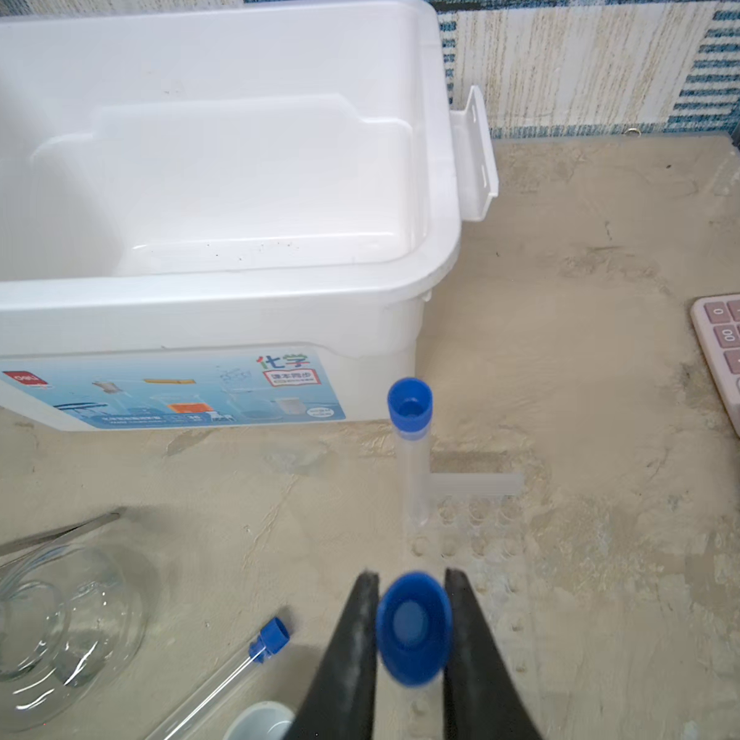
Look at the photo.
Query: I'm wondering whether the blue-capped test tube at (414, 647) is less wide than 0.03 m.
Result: Yep.
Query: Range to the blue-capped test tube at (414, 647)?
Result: 7.1 cm.
